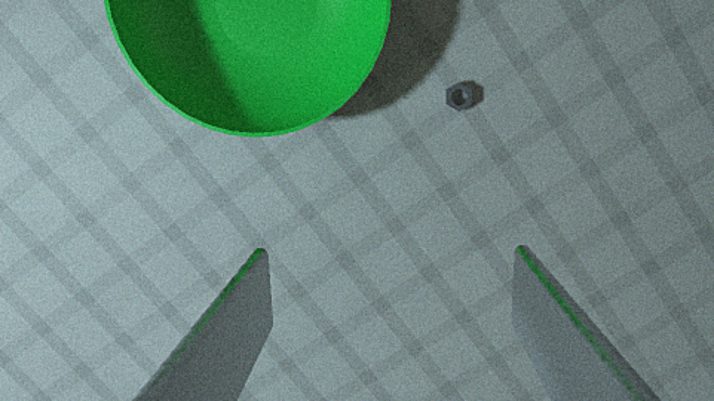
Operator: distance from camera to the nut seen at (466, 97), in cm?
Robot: 33.4 centimetres.
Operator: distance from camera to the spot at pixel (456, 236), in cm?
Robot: 37.4 centimetres.
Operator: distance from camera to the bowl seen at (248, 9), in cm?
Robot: 33.1 centimetres.
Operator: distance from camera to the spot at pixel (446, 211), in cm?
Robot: 36.8 centimetres.
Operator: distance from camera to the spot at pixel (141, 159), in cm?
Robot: 37.4 centimetres.
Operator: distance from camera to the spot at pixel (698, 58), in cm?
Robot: 32.0 centimetres.
